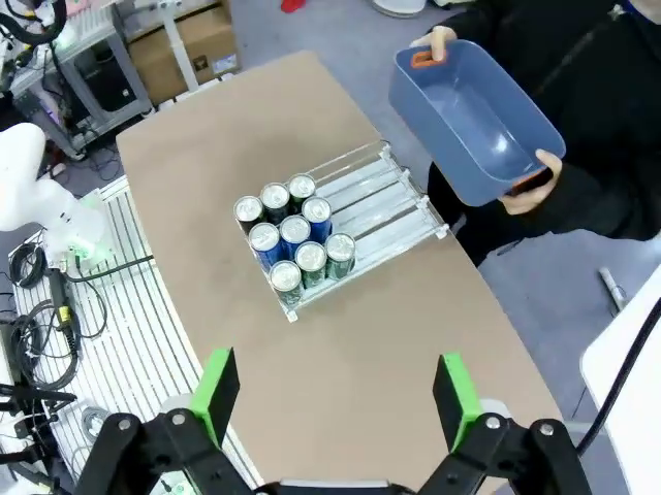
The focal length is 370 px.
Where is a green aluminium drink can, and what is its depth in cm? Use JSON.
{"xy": [311, 253], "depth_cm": 61.4}
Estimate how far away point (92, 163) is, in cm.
180.6
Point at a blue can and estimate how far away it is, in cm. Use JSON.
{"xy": [264, 236], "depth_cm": 61.9}
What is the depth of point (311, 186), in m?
0.674
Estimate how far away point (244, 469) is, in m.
0.739
